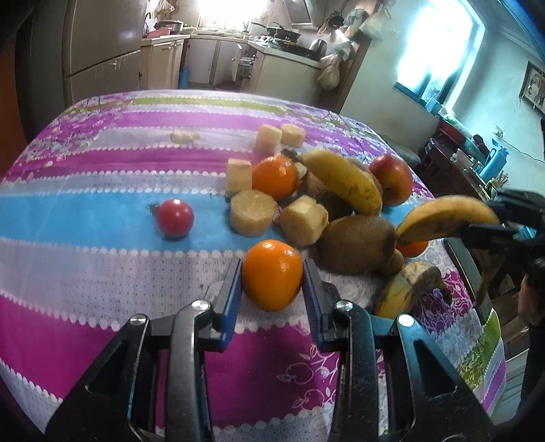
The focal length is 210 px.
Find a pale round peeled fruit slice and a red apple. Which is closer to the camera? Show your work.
Pale round peeled fruit slice: pixel (252, 207), depth ≈ 15.7 cm
Red apple: pixel (392, 172), depth ≈ 21.1 cm
Comparison: 15.7 < 21.1
Closer: pale round peeled fruit slice
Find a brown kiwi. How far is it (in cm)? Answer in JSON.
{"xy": [356, 244], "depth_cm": 14.1}
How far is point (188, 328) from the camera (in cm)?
6.4
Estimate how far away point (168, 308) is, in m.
0.11
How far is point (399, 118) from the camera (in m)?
1.34
